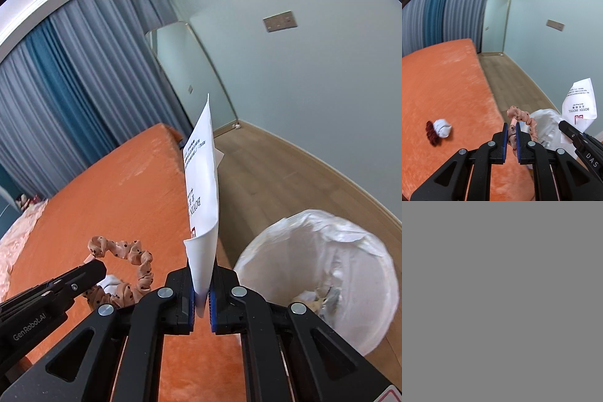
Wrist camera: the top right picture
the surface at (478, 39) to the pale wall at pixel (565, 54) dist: 1.626 m
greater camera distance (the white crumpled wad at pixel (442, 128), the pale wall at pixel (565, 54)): The pale wall
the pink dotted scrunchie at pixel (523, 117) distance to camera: 0.135 m
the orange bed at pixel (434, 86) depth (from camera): 0.428 m
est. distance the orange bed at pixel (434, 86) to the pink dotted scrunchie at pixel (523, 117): 0.519 m
